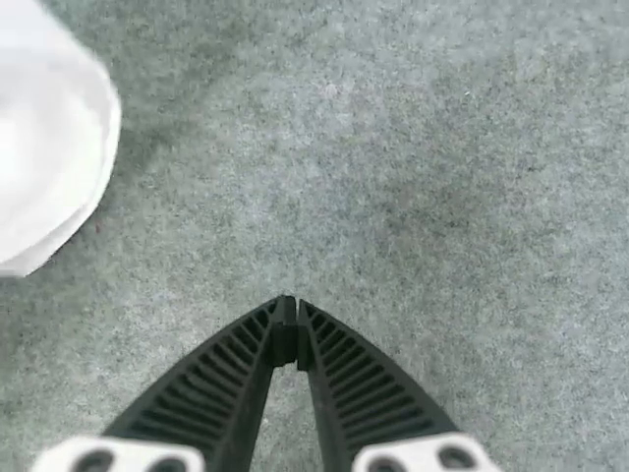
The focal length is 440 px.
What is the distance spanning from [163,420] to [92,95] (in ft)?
0.671

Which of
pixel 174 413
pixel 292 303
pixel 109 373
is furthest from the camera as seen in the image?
pixel 109 373

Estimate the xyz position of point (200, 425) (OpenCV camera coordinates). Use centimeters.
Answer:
(-2.3, 3.5, 8.3)

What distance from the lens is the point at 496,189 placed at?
0.788 ft

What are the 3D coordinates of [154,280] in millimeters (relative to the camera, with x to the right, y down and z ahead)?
(-87, 23, 229)

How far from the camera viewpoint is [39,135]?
0.233 metres

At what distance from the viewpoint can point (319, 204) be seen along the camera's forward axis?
0.237 meters

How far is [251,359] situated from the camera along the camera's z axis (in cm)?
10.7

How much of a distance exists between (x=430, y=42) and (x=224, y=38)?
11.6cm

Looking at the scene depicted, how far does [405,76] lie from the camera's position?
0.811 ft

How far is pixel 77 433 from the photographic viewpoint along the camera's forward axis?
0.720ft

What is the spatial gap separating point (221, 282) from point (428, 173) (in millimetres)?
125

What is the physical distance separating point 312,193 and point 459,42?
0.394ft

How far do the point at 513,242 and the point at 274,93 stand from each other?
0.500ft

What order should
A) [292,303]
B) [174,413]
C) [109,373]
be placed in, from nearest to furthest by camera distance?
[174,413]
[292,303]
[109,373]

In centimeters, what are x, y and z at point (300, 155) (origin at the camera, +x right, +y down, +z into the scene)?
(-1.3, -4.4, 24.0)

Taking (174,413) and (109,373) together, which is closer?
(174,413)

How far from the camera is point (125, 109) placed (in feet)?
0.795

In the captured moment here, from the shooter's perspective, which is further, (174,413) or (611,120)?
(611,120)

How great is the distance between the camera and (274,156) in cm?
24.0

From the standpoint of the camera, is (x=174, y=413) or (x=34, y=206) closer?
(x=174, y=413)

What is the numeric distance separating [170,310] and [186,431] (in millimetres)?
155

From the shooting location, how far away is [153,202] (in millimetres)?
235
